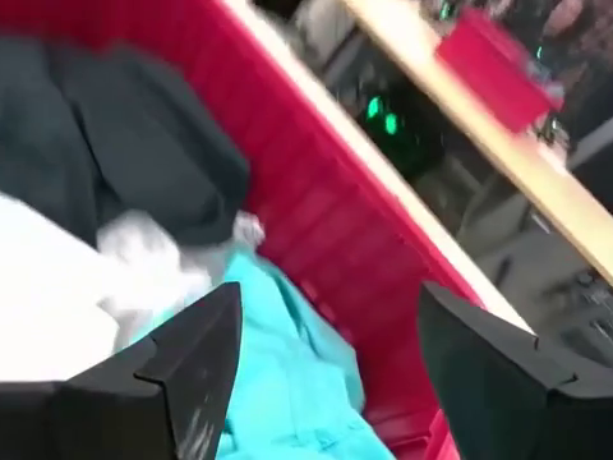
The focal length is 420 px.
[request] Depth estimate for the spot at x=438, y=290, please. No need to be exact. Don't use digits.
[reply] one hundred one millimetres
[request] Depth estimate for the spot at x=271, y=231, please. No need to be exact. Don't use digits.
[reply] four hundred fifty-two millimetres
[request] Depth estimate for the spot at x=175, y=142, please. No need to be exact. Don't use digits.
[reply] three hundred ninety-eight millimetres
